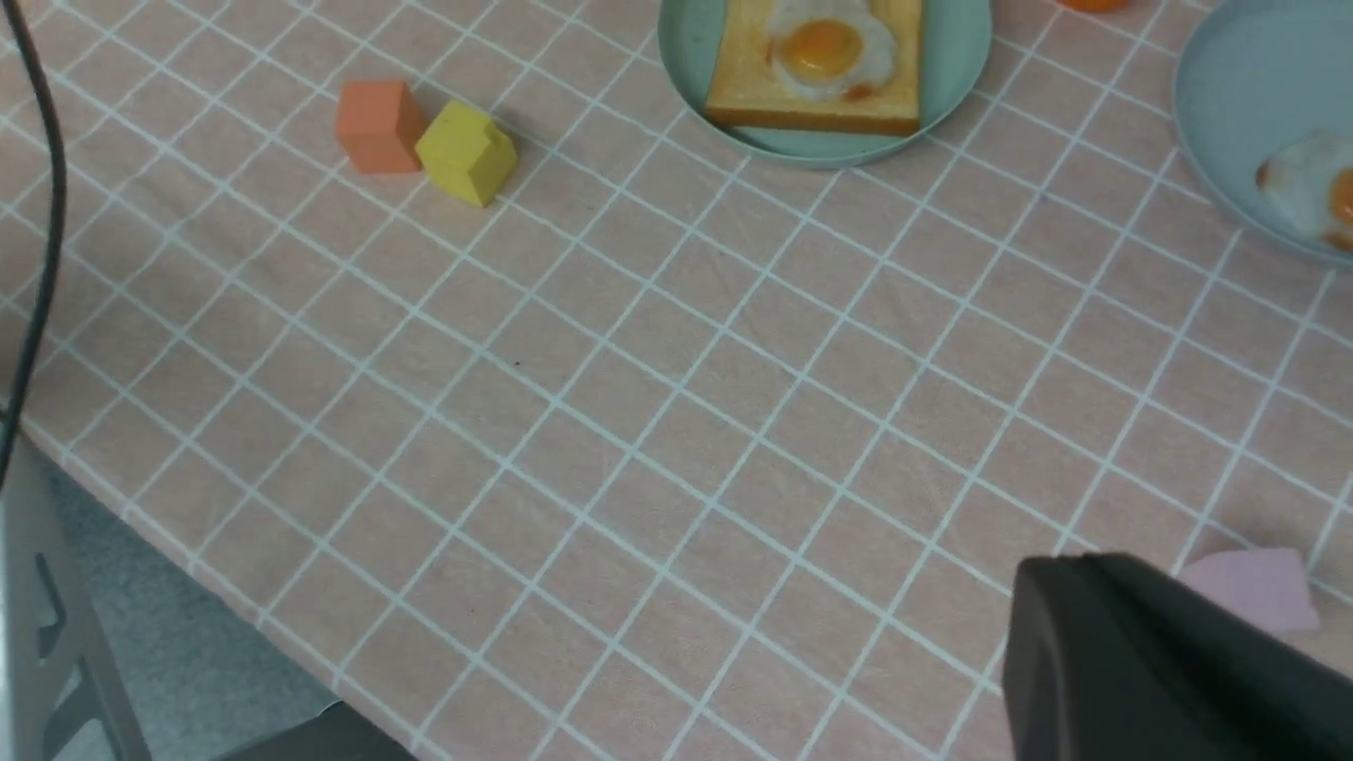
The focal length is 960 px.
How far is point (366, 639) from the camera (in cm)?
44.8
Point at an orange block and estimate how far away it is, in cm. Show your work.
Position in the image: (383, 123)
Edges: (381, 80), (381, 172)
Size in pixels = 172 - 80 = 92 px
Actual size ≈ 4.9 cm
Distance = focal length · actual size / size in pixels = 960 · 4.9 / 92 = 51.1 cm
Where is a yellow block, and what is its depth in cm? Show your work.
Position in the image: (467, 151)
Edges: (441, 189), (491, 120)
Size in pixels = √((491 - 441)² + (189 - 120)²) = 85 px
Actual size ≈ 4.8 cm
Distance = focal length · actual size / size in pixels = 960 · 4.8 / 85 = 54.2 cm
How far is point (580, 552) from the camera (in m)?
0.457
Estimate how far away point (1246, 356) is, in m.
0.472
